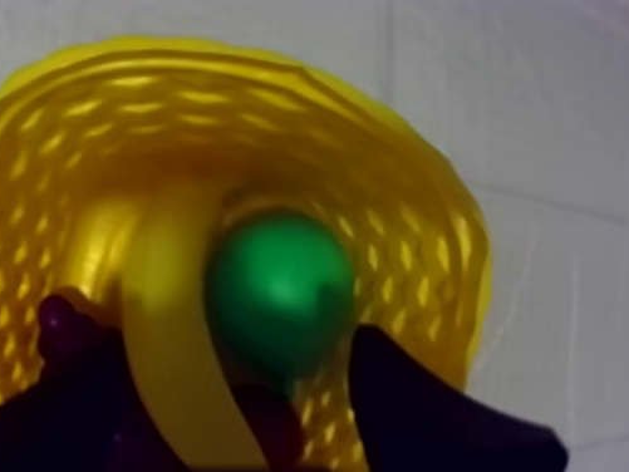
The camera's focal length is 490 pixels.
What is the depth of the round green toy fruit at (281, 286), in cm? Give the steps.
Real size ≈ 6.2 cm
Opposite edges: (235, 354), (324, 225)
Size in the image = √((324 - 235)² + (354 - 225)²) = 157 px
Distance = focal length × real size / size in the image = 490 × 6.2 / 157 = 19.4 cm
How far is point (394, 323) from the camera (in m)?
0.191
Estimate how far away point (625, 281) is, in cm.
29.0
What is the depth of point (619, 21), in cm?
31.0
